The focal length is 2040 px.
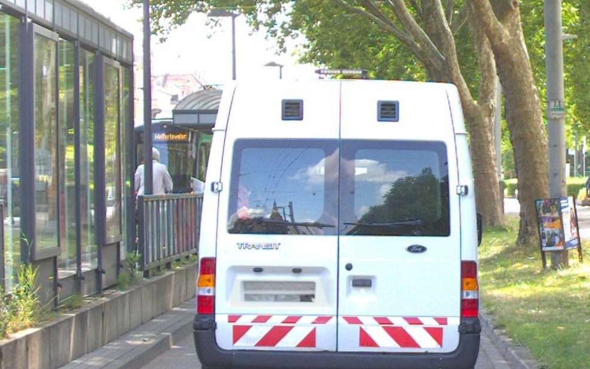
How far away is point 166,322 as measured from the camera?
878 inches

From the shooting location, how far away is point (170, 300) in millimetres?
22821

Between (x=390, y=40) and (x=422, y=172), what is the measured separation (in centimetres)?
5870

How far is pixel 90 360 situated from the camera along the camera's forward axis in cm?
1693

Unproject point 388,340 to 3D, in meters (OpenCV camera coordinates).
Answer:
(0.60, 0.99, 13.10)

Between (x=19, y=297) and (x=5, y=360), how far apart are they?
1.20m

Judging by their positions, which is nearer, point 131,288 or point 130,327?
point 130,327

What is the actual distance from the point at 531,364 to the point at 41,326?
5.11m

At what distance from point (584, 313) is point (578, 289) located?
16.6 ft

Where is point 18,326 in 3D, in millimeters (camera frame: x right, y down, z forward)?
(-1939, 990, 14436)

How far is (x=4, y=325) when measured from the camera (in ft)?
46.1

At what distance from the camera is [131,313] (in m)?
19.7

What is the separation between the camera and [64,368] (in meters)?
15.6

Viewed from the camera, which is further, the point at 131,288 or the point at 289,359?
the point at 131,288

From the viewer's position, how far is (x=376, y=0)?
64.9 meters

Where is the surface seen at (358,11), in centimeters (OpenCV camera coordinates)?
(232, -627, 7453)

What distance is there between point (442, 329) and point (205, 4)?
1855 inches

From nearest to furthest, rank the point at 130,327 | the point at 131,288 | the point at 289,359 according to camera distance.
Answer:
the point at 289,359, the point at 130,327, the point at 131,288

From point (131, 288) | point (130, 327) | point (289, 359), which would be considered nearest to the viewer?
point (289, 359)

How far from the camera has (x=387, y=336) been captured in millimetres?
13053

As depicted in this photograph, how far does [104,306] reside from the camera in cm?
1827

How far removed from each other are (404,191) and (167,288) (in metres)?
7.23
